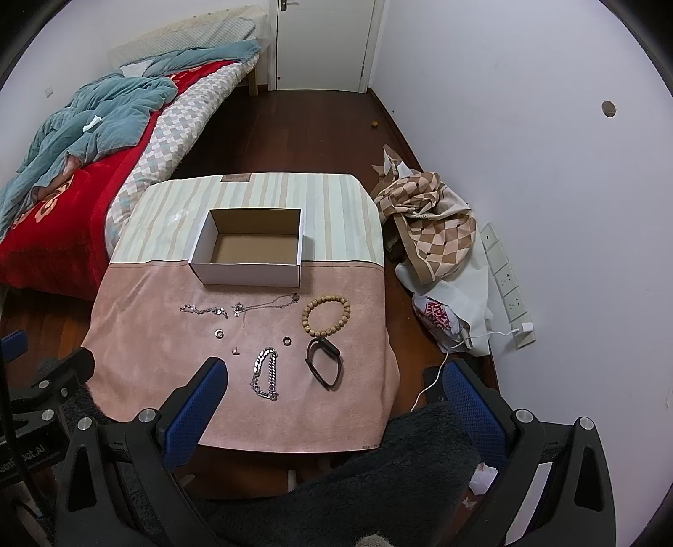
Q1. Need the closer of pixel (x=348, y=62) and pixel (x=452, y=156) to the camera.
A1. Pixel (x=452, y=156).

Q2. Would pixel (x=202, y=223) be farther from the viewpoint than pixel (x=139, y=178)?
A2. No.

Q3. From the camera, how far is pixel (x=208, y=107)?
A3. About 0.829 meters.

Q4. If you measured from the camera, would pixel (x=170, y=296) or pixel (x=297, y=123) be closer?
A4. Pixel (x=170, y=296).

Q5. Say how far pixel (x=139, y=178) is from pixel (x=452, y=156).
A5. About 1.191 meters.

